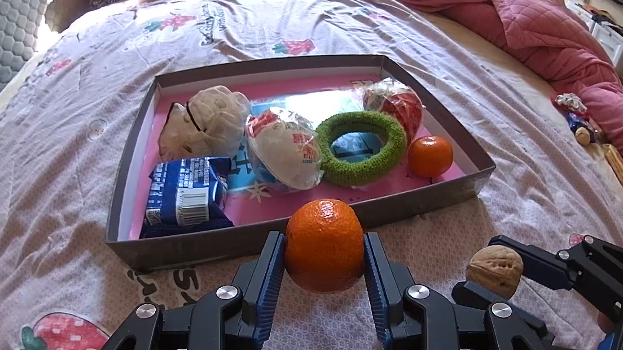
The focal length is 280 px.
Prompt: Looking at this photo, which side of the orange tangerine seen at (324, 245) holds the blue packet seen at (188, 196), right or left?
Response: left

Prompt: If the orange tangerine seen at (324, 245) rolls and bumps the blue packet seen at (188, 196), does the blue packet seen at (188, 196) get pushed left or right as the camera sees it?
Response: left

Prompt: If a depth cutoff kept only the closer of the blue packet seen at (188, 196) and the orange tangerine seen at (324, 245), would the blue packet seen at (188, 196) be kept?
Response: no

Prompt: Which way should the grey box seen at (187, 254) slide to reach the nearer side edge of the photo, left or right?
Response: left

